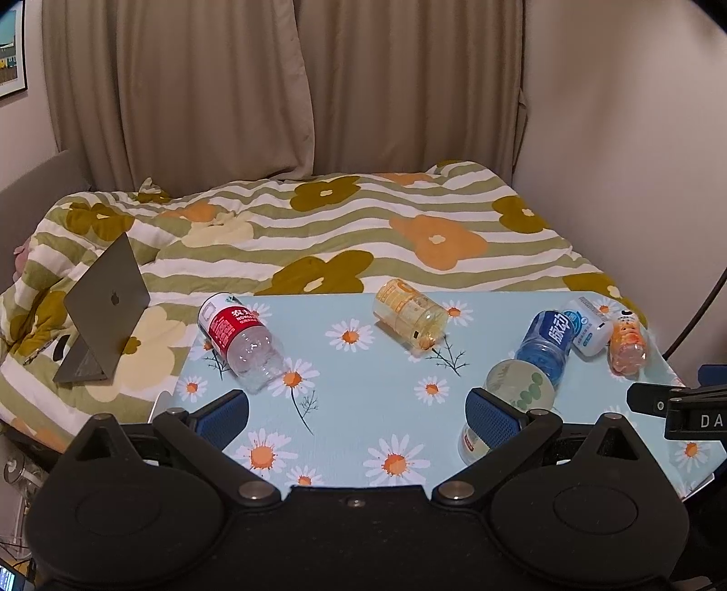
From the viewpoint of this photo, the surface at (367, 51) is 1.082 m away.
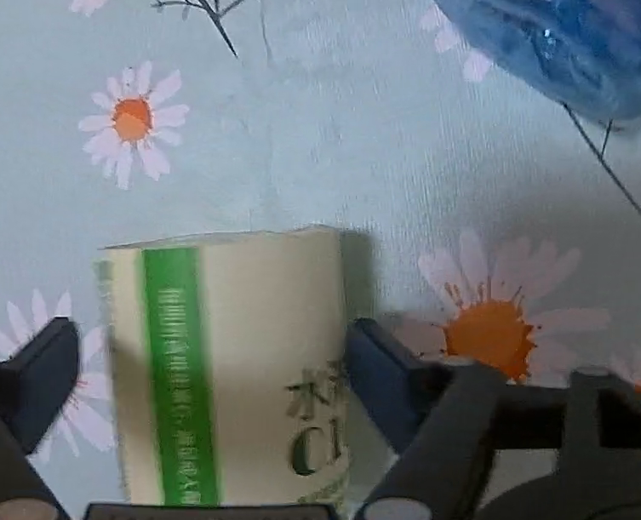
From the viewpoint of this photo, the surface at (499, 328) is 0.181 m away.
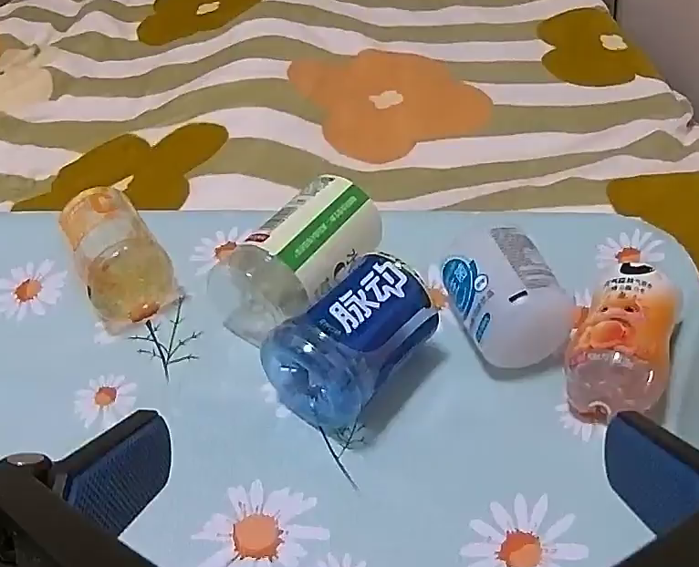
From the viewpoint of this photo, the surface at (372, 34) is 1.086 m away.
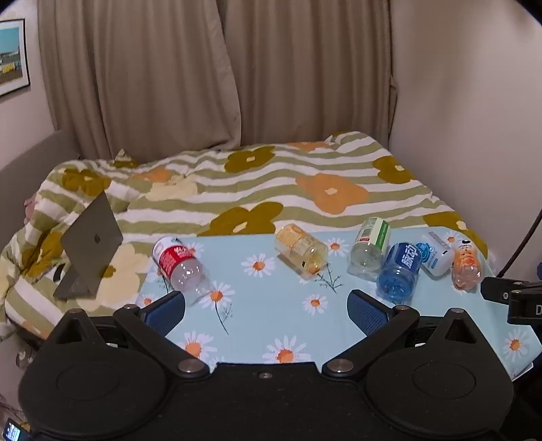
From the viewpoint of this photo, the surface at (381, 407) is 0.043 m away.
